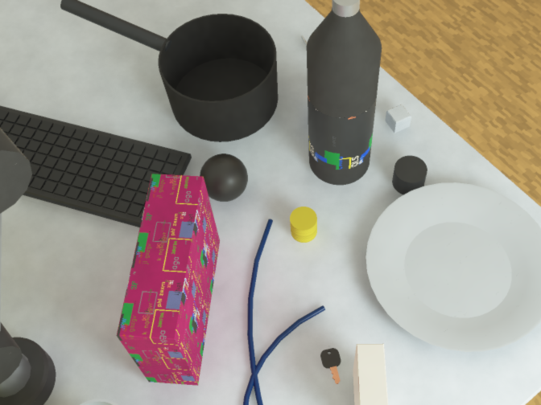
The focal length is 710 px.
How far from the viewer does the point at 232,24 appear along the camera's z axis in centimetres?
107.0

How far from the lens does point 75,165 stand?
1026 mm

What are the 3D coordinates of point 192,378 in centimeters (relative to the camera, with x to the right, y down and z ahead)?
(-9.2, 20.8, 84.1)

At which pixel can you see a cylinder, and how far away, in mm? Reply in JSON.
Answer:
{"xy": [409, 173], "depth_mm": 966}

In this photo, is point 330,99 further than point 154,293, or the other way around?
point 330,99

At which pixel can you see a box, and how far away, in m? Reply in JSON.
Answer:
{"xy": [171, 281], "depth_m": 0.761}

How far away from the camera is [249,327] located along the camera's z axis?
89.4cm

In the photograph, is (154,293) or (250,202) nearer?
(154,293)

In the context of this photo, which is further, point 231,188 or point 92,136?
point 92,136

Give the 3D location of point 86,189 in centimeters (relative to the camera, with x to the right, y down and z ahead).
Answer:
(-25.9, -1.9, 100.5)

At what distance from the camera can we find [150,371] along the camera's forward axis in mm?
834

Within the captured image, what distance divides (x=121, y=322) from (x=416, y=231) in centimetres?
42.0

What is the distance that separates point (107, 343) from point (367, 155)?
424mm

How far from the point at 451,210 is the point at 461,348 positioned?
201mm

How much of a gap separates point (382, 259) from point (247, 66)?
0.40 m

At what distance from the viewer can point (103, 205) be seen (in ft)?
3.25

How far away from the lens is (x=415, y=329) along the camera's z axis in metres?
0.86

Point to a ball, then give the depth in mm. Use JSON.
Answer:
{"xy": [225, 177], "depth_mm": 948}

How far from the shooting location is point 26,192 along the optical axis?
1.01 metres

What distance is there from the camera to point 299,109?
1.08 meters
